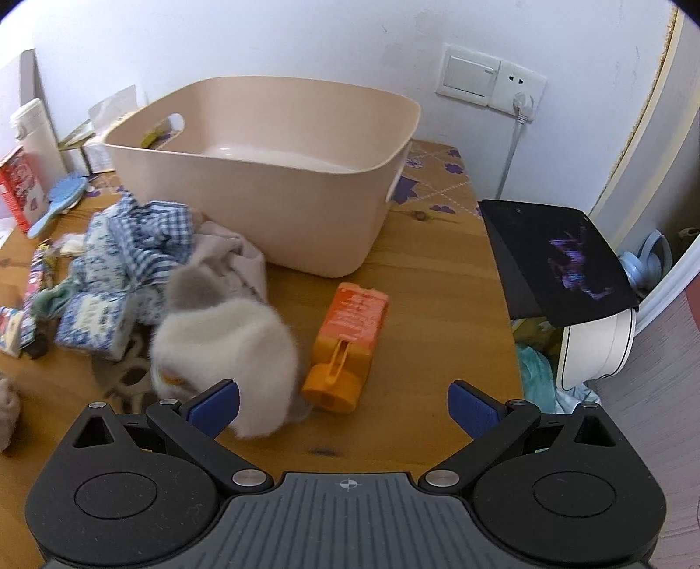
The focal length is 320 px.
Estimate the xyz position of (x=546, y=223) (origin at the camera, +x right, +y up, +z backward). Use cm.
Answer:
(30.7, 13.4, -43.1)

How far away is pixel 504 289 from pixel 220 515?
374mm

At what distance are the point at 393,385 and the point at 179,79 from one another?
1.736ft

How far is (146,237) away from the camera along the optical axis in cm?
18.9

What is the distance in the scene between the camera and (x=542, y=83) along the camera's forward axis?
30.4 cm

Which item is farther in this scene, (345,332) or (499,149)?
(499,149)

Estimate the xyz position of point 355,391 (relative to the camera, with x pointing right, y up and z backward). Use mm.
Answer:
(5, -45, -180)

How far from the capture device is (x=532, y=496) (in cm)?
4.7

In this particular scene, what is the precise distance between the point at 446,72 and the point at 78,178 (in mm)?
521

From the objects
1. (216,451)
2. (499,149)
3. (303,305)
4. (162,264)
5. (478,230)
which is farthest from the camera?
(499,149)

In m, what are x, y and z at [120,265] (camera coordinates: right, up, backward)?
(-0.160, 0.031, -0.192)

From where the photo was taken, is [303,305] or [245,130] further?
[245,130]

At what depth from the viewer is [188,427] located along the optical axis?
0.07 metres

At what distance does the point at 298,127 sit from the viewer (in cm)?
33.5

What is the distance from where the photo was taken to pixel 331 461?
18.5 centimetres

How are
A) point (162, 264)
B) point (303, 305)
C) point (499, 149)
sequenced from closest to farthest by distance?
point (162, 264) < point (303, 305) < point (499, 149)

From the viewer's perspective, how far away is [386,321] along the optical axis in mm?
247

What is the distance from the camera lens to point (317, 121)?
1.054 feet

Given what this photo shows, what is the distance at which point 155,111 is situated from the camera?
251 millimetres

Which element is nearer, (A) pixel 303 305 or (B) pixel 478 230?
(A) pixel 303 305

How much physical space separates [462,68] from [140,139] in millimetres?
390

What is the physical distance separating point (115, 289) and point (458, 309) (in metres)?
0.26

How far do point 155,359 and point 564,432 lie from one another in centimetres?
17.4
